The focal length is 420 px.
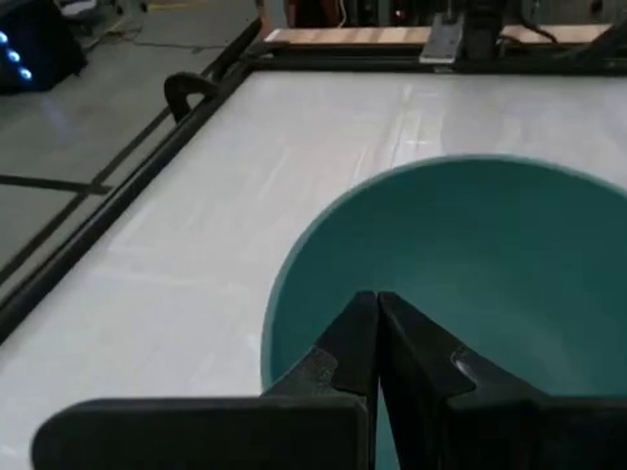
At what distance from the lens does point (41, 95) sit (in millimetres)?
2636

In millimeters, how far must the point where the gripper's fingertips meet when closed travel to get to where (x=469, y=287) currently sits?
93

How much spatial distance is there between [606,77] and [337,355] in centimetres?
67.0

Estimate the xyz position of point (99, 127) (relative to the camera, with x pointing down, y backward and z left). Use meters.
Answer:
(-0.555, -2.234, 1.098)

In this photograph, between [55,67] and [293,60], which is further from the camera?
[55,67]

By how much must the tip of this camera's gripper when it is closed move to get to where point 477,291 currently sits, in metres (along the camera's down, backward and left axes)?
(0.005, -0.075, -0.057)

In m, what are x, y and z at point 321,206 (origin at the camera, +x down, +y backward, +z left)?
(-0.030, -0.458, -0.010)

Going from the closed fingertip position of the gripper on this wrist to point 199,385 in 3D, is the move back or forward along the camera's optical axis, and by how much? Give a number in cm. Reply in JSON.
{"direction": "forward", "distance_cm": 22.1}

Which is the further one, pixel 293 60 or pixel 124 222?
pixel 293 60

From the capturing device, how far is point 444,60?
585 millimetres

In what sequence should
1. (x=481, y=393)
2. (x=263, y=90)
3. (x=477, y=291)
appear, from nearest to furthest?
1. (x=481, y=393)
2. (x=477, y=291)
3. (x=263, y=90)

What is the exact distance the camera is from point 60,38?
109.32 inches

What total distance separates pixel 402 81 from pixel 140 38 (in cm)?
314.5

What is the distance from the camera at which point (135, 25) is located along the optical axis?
340.3cm

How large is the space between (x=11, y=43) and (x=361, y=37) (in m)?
2.71

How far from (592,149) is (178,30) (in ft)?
10.96

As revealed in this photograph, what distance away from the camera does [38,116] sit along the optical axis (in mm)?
2421

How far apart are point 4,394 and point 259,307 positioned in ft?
0.70

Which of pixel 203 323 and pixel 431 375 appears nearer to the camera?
pixel 431 375

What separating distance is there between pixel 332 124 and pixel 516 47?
302 mm

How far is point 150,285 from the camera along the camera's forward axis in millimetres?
414

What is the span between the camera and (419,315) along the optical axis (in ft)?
0.29

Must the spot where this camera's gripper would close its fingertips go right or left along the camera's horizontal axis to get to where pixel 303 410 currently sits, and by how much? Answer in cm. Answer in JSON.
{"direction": "left", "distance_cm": 1.7}

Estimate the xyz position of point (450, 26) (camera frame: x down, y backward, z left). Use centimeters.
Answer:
(-28.7, -57.4, -18.8)

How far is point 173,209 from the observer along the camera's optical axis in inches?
19.52

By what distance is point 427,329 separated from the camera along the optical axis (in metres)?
0.08

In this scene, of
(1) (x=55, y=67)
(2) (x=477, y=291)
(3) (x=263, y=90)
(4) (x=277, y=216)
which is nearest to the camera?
(2) (x=477, y=291)
